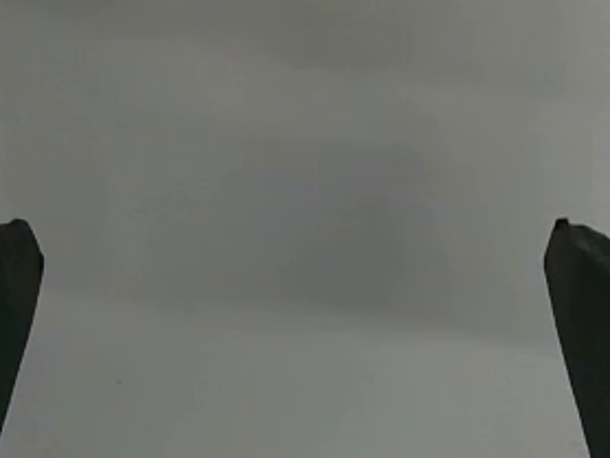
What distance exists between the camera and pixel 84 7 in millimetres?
208

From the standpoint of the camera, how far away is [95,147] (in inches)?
8.76

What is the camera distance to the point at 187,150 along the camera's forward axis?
0.22m

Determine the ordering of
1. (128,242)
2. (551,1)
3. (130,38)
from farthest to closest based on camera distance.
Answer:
(128,242) > (130,38) > (551,1)

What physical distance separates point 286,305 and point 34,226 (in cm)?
7.3

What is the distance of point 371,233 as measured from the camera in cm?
21.3

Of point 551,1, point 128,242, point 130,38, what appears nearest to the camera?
point 551,1

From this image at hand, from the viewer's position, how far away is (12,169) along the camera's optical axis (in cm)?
23.1

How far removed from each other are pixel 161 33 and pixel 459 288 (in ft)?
0.31

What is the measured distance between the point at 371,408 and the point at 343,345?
20mm

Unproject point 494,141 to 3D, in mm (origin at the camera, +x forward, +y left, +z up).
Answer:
(196, -44, 20)

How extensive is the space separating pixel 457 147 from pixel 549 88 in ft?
0.08

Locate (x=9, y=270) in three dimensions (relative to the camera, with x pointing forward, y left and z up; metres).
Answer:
(0.138, 0.047, -0.006)

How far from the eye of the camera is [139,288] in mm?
236

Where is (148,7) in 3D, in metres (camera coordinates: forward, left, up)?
(0.204, 0.038, 0.054)

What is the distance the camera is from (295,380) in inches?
9.23

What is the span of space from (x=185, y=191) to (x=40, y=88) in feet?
0.15

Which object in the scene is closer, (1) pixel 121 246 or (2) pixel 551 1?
(2) pixel 551 1

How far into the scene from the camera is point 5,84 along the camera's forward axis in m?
0.22

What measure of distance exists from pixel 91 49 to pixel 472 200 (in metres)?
0.10

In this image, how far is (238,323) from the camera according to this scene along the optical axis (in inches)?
9.13

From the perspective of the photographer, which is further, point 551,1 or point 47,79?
point 47,79

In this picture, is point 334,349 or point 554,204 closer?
point 554,204
